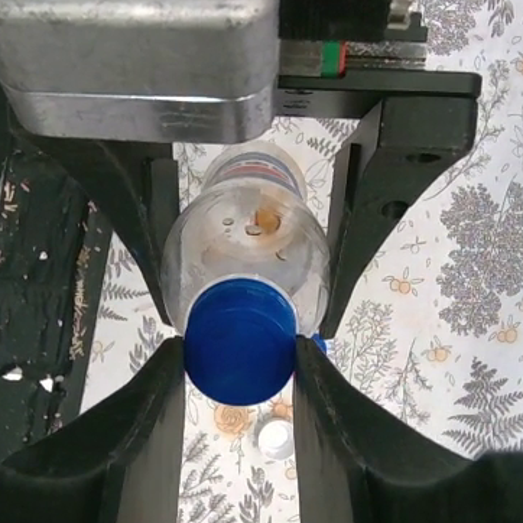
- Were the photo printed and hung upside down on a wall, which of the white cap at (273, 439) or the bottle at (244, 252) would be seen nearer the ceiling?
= the white cap
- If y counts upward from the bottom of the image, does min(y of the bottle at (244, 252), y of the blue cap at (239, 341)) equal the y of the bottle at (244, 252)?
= no
